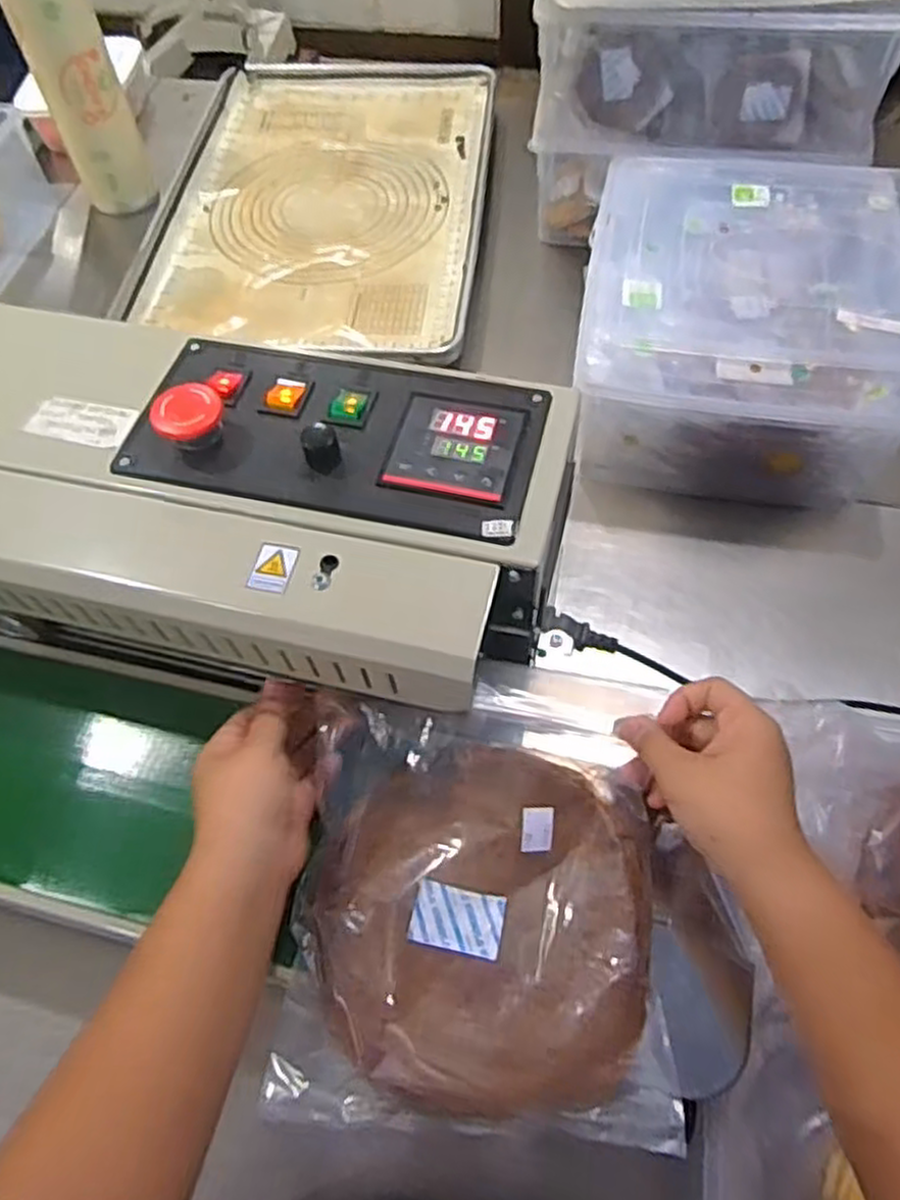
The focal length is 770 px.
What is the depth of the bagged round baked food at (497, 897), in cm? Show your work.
Edge pixels: (454, 718), (454, 1125)
Physical span ≈ 20.9 cm
Apparent span = 1125 - 718 = 407 px
Distance = focal length · physical span / apparent span = 770 · 20.9 / 407 = 39.5 cm
